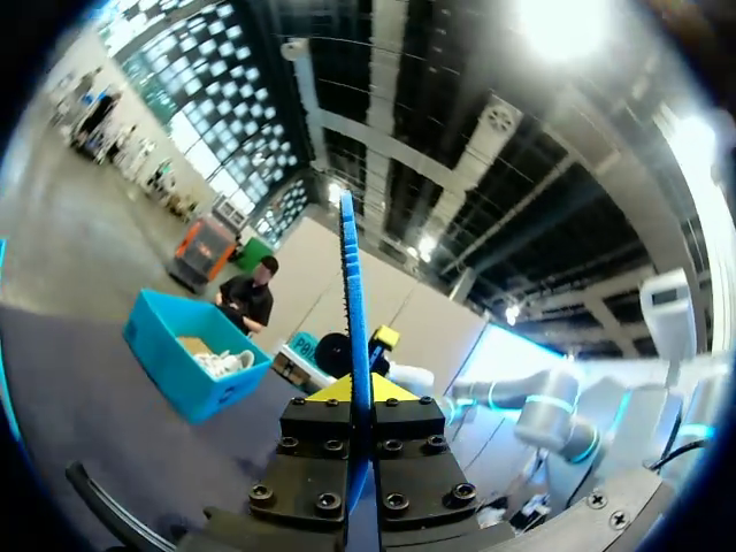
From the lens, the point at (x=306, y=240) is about 2.79 meters away.
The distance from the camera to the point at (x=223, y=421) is 0.44 meters.
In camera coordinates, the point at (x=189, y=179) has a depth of 5.27 meters.
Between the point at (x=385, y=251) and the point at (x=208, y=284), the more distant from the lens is the point at (x=385, y=251).
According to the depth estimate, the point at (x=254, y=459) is 0.39 meters from the camera.
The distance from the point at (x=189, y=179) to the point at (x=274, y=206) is 3.17 meters.
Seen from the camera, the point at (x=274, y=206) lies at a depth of 7.67 meters.
